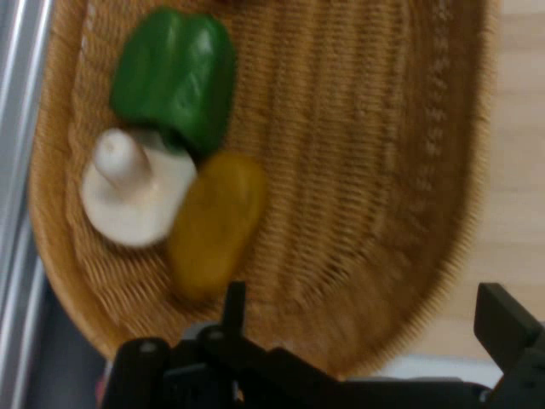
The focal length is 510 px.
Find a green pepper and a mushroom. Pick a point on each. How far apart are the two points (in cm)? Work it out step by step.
Green pepper: at (176, 74), depth ≈ 30.6 cm
Mushroom: at (135, 190), depth ≈ 31.6 cm
Offset across the image ≈ 7.3 cm
Depth offset = 31.6 − 30.6 = 1.0 cm
Straight-line distance = √(offset across the image² + depth offset²) = √(7.3² + 1.0²) = 7.4 cm
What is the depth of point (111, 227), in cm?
32.5
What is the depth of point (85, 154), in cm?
34.2
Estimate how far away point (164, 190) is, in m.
0.324
